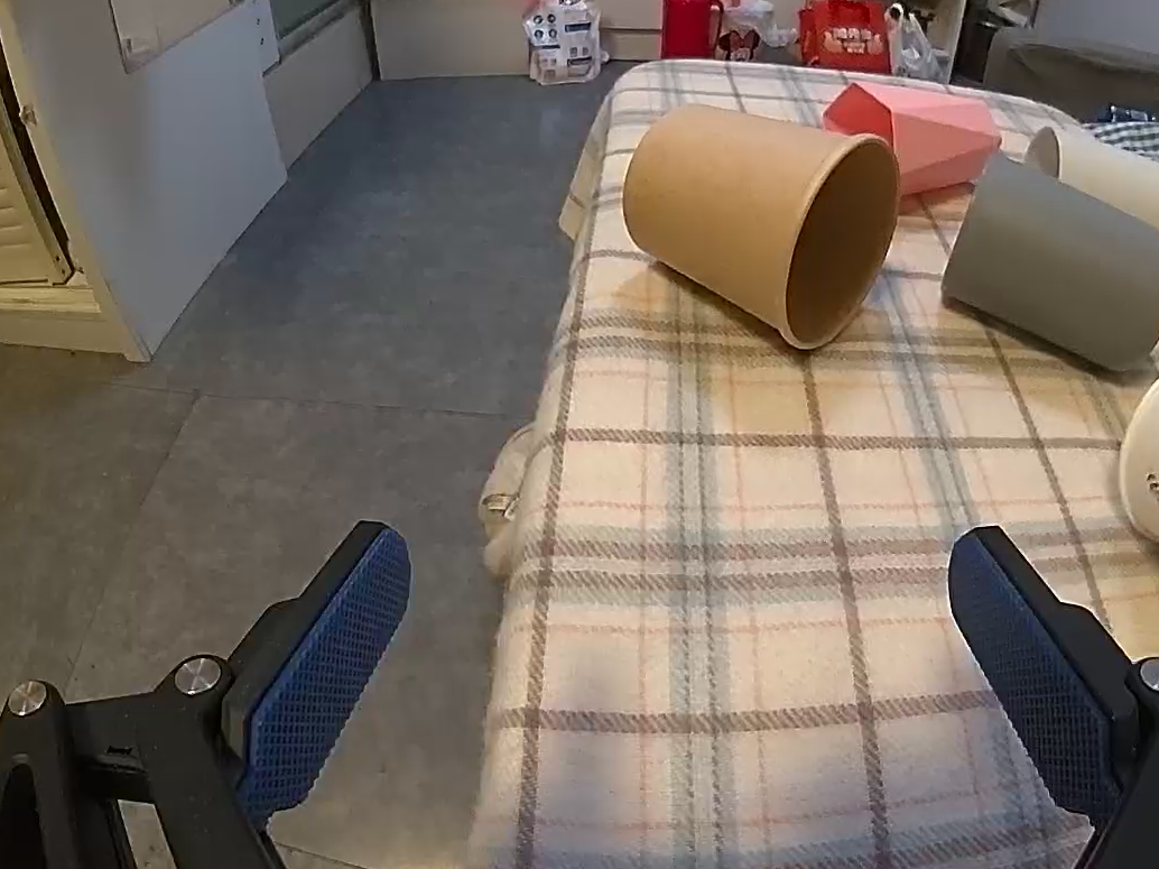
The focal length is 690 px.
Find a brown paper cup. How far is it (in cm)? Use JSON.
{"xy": [780, 215], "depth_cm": 23.2}
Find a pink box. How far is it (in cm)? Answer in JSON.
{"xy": [942, 135], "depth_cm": 35.1}
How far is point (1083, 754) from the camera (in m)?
0.062
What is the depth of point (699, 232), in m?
0.261
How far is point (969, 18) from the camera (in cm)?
197.5
